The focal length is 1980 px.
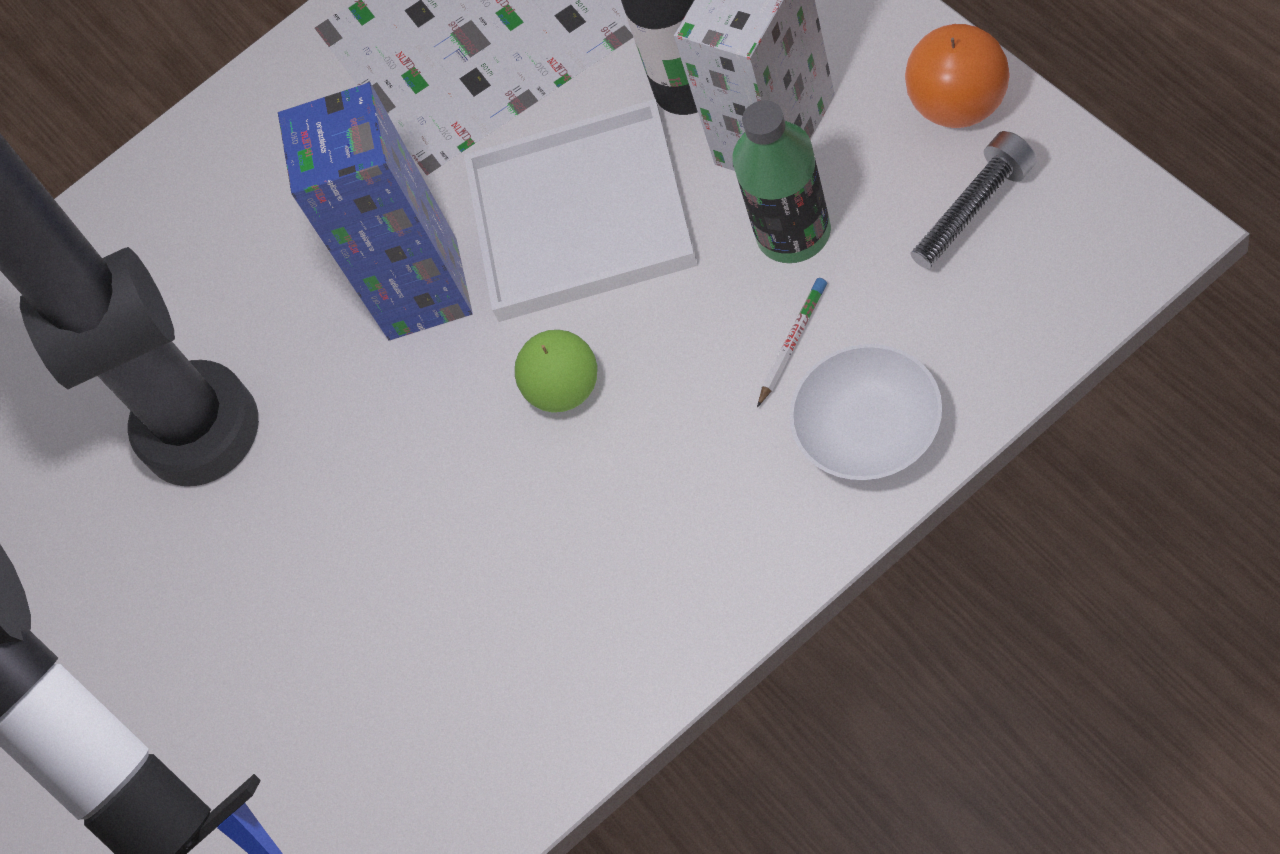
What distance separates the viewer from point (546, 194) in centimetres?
163.8

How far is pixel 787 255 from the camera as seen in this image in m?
1.552

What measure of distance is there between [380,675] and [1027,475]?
3.227ft

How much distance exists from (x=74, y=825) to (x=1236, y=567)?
4.107ft

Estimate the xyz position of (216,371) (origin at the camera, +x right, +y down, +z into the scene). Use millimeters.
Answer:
(-340, -45, 1589)

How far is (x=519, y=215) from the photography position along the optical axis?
1.634m

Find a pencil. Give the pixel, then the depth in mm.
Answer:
(792, 339), 1521 mm

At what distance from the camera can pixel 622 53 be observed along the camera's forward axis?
5.549ft

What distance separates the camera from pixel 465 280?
1.619 meters

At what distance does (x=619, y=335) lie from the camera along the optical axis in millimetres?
1565

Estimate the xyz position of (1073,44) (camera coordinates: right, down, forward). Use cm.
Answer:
(54.0, -47.7, 246.8)

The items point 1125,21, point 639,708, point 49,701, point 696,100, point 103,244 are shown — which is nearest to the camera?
point 49,701

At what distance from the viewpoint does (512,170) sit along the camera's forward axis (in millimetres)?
1657

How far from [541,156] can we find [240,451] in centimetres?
35.0

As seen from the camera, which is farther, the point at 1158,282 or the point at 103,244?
the point at 103,244

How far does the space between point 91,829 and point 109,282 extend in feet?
1.427

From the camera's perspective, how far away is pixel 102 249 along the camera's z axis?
171.6 centimetres

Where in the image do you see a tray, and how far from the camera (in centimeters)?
(578, 211), 162.4 centimeters

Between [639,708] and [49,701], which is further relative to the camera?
[639,708]
